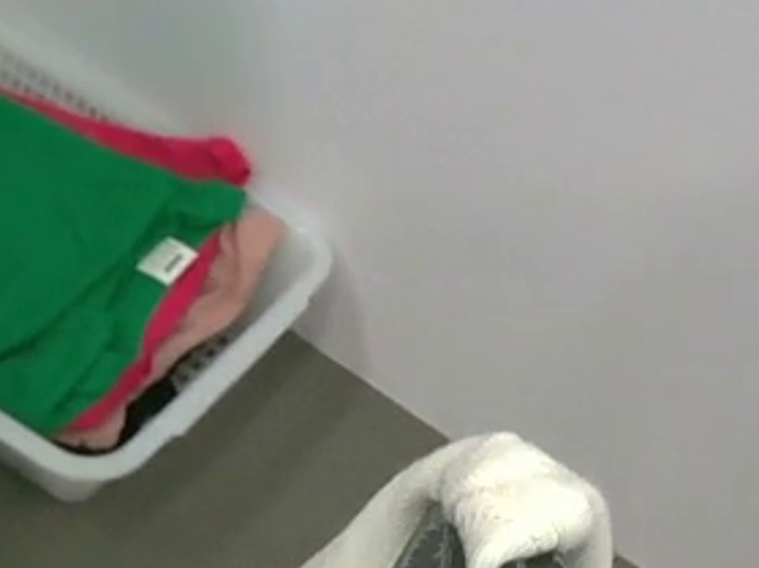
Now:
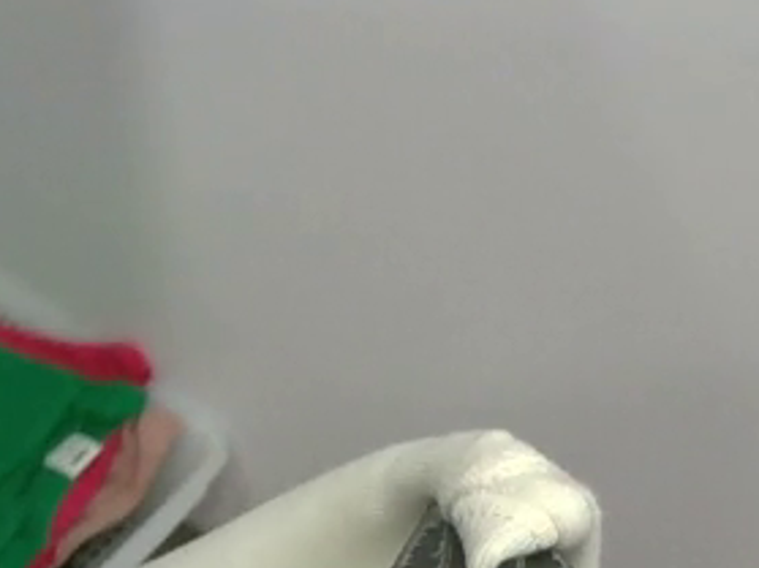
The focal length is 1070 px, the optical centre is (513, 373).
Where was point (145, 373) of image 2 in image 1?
[244, 172]
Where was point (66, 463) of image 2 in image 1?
[161, 269]
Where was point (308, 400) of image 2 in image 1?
[419, 205]
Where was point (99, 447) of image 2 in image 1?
[194, 252]
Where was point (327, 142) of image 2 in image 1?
out of view
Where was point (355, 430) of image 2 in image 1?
[470, 240]
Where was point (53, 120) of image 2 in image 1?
out of view
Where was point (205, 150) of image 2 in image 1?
out of view
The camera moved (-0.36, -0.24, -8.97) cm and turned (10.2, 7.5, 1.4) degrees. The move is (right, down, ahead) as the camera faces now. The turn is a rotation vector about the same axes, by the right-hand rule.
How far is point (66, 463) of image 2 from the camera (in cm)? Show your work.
Same point in image 1: (161, 269)
Lens distortion: small
Corrected for the turn = (161, 269) rotated by (-10.2, -7.5, -1.4) degrees = (-2, 471)
Disparity in x = -2 - 66 = -68 px
Pixels from centre = -2 - 513 = -515 px
Depth = (focal length * move right - pixels from centre * move ahead) / disparity = (1070 * (-0.36) - (-515) * (-8.97)) / (-68) = (-385.2 - 4619.55) / (-68) = -5004.75 / (-68) = 73.6 cm
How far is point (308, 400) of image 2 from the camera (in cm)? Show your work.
Same point in image 1: (419, 205)
Lens distortion: small
Corrected for the turn = (419, 205) rotated by (-10.2, -7.5, -1.4) degrees = (275, 400)
Disparity in x = 275 - 308 = -33 px
Pixels from centre = 275 - 513 = -238 px
Depth = (focal length * move right - pixels from centre * move ahead) / disparity = (1070 * (-0.36) - (-238) * (-8.97)) / (-33) = (-385.2 - 2134.86) / (-33) = -2520.06 / (-33) = 76.4 cm
